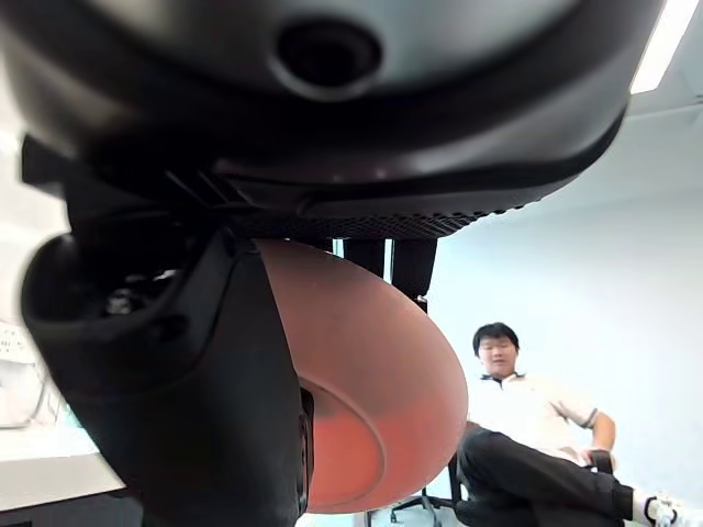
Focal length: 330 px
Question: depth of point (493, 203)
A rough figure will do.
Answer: Approximately 62 mm.

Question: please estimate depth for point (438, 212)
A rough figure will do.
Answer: Approximately 66 mm.

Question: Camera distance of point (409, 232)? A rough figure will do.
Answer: Approximately 91 mm.

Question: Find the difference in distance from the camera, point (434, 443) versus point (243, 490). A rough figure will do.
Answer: Approximately 45 mm.

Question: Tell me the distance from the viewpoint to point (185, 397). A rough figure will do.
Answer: Approximately 52 mm.

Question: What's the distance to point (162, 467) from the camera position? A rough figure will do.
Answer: Approximately 57 mm.

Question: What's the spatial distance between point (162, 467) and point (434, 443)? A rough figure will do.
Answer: Approximately 84 mm.

